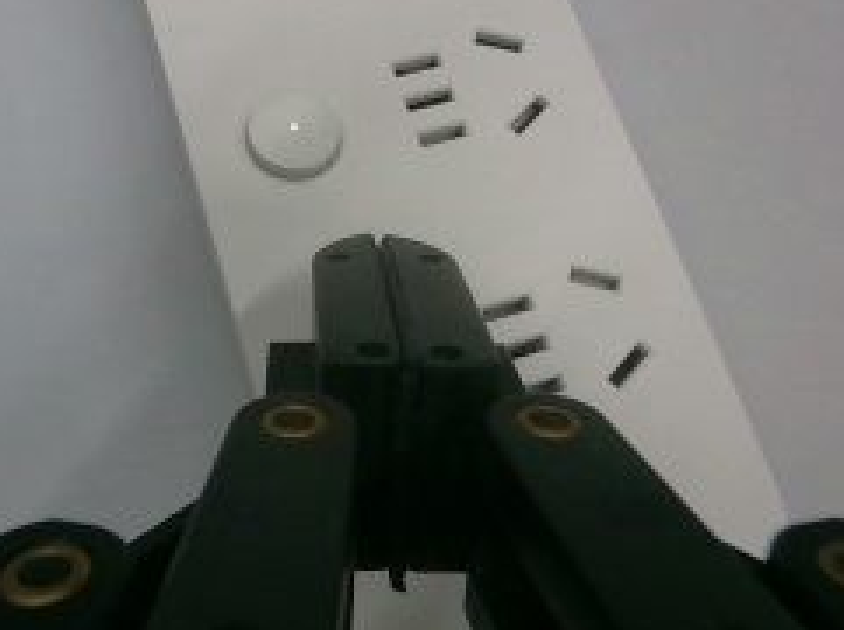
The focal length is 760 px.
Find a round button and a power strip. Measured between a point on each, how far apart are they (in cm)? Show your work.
Round button: pixel (295, 131), depth ≈ 12.0 cm
Power strip: pixel (393, 103), depth ≈ 12.3 cm
Offset in the image plane ≈ 1.7 cm
Depth offset = 12.3 − 12.0 = 0.3 cm
Total distance = √(offset in the image plane² + depth offset²) = √(1.7² + 0.3²) = 1.7 cm
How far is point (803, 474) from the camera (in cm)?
13.8
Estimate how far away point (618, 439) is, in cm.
7.5
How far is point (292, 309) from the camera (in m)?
0.108
